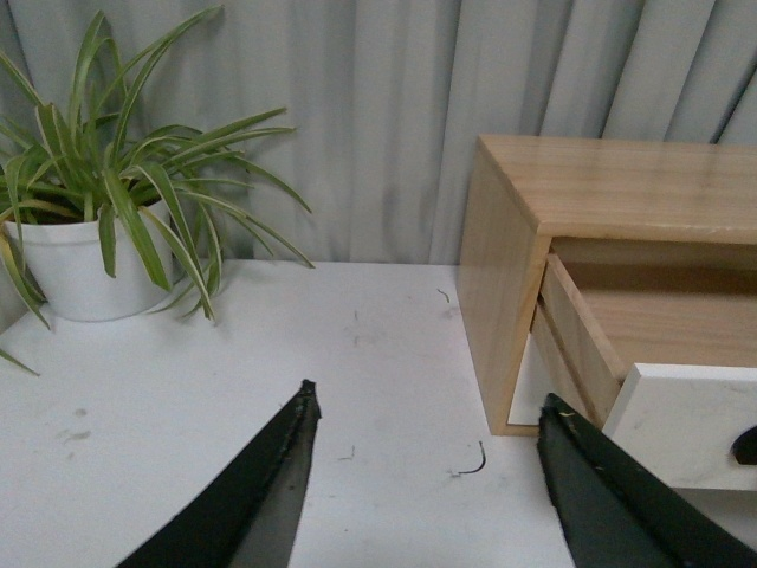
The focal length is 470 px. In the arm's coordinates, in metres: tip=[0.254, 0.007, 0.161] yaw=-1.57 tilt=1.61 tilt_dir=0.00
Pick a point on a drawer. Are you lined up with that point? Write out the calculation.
Drawer: at (623, 307)
Spot straight below the gripper: below the picture
Error right in the picture ≈ 0.194 m
Error up in the picture ≈ 0.246 m
Picture right, in the arm's axes = (cos(yaw), sin(yaw)) = (cos(-1.57), sin(-1.57)) = (0.001, -1.000)
Picture up, in the arm's axes = (-sin(yaw), cos(yaw)) = (1.000, 0.001)
Move = error right * picture right + error up * picture up = 0.194 * (0.001, -1.000) + 0.246 * (1.000, 0.001) = (0.246, -0.194) m
Goal = tip + move = (0.254, 0.007) + (0.246, -0.194) = (0.500, -0.187) m
Distance to move = sqrt(0.246^2 + (-0.194)^2) = 0.313 m
Lined up (within 0.02 m)? 0.313 >= 0.02, so no
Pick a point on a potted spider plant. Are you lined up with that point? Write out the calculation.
Potted spider plant: at (124, 198)
Spot straight below the gripper: below the picture
Error right in the picture ≈ -0.250 m
Error up in the picture ≈ 0.366 m
Picture right, in the arm's axes = (cos(yaw), sin(yaw)) = (cos(-1.57), sin(-1.57)) = (0.001, -1.000)
Picture up, in the arm's axes = (-sin(yaw), cos(yaw)) = (1.000, 0.001)
Move = error right * picture right + error up * picture up = -0.250 * (0.001, -1.000) + 0.366 * (1.000, 0.001) = (0.366, 0.250) m
Goal = tip + move = (0.254, 0.007) + (0.366, 0.250) = (0.620, 0.257) m
Distance to move = sqrt(0.366^2 + 0.250^2) = 0.443 m
Lined up (within 0.02 m)? 0.443 >= 0.02, so no
